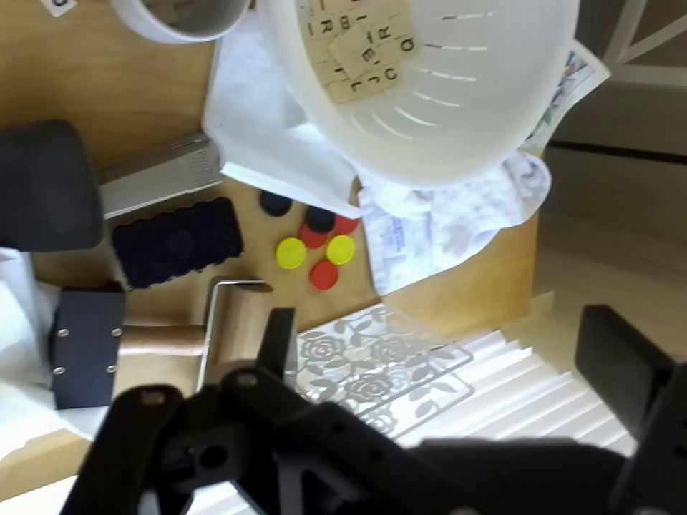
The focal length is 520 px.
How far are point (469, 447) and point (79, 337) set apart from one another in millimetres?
373

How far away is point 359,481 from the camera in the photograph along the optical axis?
7.9 centimetres

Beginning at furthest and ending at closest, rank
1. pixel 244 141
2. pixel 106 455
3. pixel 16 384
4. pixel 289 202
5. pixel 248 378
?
pixel 289 202, pixel 244 141, pixel 16 384, pixel 248 378, pixel 106 455

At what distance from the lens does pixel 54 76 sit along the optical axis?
381mm

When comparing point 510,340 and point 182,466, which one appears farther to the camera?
point 510,340

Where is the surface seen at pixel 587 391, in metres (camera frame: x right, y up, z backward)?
(0.273, -0.151, -0.590)

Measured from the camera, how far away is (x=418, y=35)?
1.700 ft

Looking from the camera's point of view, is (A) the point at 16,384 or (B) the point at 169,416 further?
(A) the point at 16,384

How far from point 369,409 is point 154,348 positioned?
0.188 meters

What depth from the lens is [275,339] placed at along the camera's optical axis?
134mm

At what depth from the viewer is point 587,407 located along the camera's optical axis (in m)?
0.569

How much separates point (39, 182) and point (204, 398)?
309mm

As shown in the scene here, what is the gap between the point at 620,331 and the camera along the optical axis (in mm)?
139

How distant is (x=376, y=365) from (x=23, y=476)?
1.051 ft

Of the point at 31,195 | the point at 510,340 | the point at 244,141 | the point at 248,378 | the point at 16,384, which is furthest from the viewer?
the point at 510,340

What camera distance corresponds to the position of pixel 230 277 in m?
0.493

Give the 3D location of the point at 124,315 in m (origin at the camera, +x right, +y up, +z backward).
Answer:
(-0.188, -0.050, -0.451)

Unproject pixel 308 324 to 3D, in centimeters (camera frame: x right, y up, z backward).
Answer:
(-3.7, -7.1, -55.5)

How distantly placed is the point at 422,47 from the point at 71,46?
0.309m

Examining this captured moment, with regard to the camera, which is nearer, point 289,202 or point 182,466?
point 182,466

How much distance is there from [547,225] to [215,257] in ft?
3.482

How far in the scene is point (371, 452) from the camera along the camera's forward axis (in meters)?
0.085

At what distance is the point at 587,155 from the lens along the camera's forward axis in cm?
125.4
